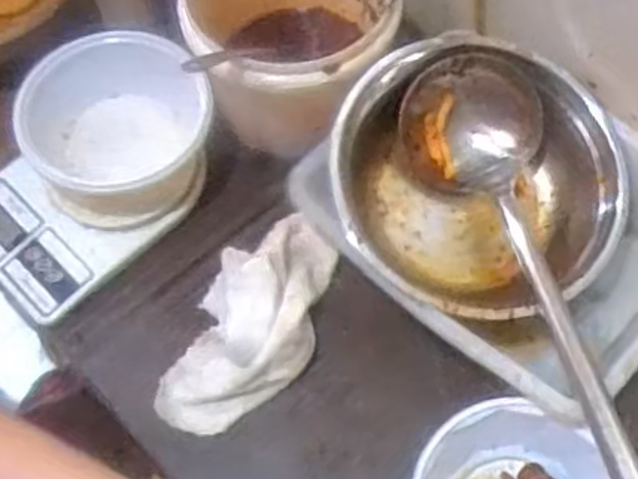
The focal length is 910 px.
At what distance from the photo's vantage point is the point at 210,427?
2.526 ft

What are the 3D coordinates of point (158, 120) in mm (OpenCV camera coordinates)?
(-152, -113, 867)

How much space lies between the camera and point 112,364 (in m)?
0.807

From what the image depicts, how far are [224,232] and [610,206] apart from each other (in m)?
0.351

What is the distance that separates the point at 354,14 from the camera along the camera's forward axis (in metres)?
0.911

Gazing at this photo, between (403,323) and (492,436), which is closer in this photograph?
(492,436)

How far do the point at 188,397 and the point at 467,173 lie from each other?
0.315 metres

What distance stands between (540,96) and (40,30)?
486mm

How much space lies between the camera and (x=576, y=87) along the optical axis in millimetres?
782

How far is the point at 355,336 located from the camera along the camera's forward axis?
0.821m

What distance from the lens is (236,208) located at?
0.870m

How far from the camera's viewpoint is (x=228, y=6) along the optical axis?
93.3cm

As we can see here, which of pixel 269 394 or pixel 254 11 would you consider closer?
pixel 269 394

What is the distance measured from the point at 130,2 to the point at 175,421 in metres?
0.386

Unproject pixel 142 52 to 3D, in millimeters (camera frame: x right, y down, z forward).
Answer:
(-166, -175, 859)

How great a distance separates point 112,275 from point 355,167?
23.9 cm

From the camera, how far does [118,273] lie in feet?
2.737

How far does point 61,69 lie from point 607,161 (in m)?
0.510

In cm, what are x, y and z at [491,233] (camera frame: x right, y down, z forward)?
(15.3, -0.5, 81.1)

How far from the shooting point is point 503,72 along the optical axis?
0.799m

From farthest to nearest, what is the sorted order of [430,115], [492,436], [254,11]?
1. [254,11]
2. [430,115]
3. [492,436]

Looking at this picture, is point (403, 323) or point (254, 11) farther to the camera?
point (254, 11)

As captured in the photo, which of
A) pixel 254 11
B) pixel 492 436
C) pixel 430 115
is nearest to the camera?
pixel 492 436
